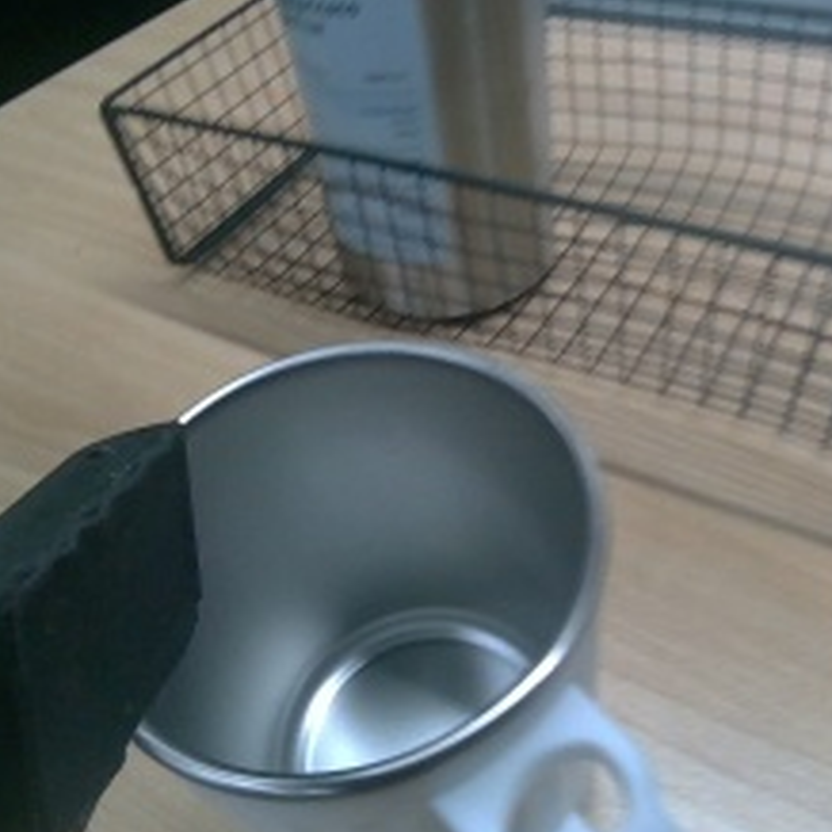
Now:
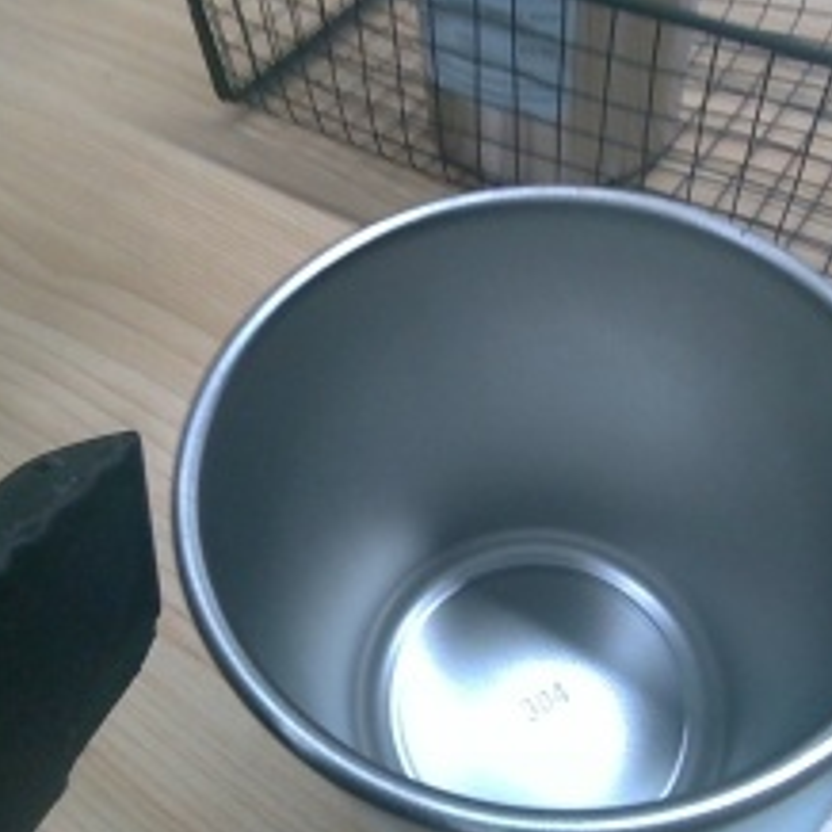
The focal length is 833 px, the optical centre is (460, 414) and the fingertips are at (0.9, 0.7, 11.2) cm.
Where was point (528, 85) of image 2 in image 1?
[408, 244]
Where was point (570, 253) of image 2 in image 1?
[376, 395]
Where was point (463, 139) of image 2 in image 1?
[367, 286]
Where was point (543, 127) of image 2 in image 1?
[427, 275]
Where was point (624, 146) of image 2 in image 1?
[497, 286]
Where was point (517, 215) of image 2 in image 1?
[342, 366]
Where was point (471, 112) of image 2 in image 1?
[368, 265]
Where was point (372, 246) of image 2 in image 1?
[234, 395]
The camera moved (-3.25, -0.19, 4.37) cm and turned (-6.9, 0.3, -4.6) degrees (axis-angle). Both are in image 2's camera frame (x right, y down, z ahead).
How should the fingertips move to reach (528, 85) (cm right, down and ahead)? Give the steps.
Match in image 1: (408, 244)
Lens distortion: small
With the camera's turn undone = (408, 244) rotated by (6.9, -0.3, 4.6) degrees = (420, 132)
Shift in x = 420 - 528 = -108 px
Pixels from centre = 420 - 460 = -40 px
Depth = (focal length · move right - pixels from centre · move ahead) / shift = (833 · (-3.25) - (-40) · 4.37) / (-108) = (-2707.25 - (-174.8)) / (-108) = -2532.45 / (-108) = 23.4 cm
Right of the camera = (x - centre x) · depth / focal length = (528 - 460) · 23.4 / 833 = 1.9 cm
Down from the camera = (y - centre y) · depth / focal length = (85 - 414) · 23.4 / 833 = -9.2 cm
From the fingertips = (right, down, depth) - fingertips = (1.9, -9.2, 23.4) - (0.9, 0.7, 11.2) = (1.0, -9.9, 12.2) cm
Between the fingers? no
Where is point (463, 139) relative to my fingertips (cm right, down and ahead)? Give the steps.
Match in image 1: (367, 286)
Lens distortion: small
With the camera's turn undone = (367, 286) rotated by (6.9, -0.3, 4.6) degrees = (375, 173)
Shift in x = 375 - 463 = -88 px
Pixels from centre = 375 - 460 = -85 px
Depth = (focal length · move right - pixels from centre · move ahead) / shift = (833 · (-3.25) - (-85) · 4.37) / (-88) = (-2707.25 - (-371.45)) / (-88) = -2335.8 / (-88) = 26.5 cm
Right of the camera = (x - centre x) · depth / focal length = (463 - 460) · 26.5 / 833 = 0.1 cm
Down from the camera = (y - centre y) · depth / focal length = (139 - 414) · 26.5 / 833 = -8.7 cm
From the fingertips = (right, down, depth) - fingertips = (0.1, -8.7, 26.5) - (0.9, 0.7, 11.2) = (-0.8, -9.4, 15.3) cm
Between the fingers? no
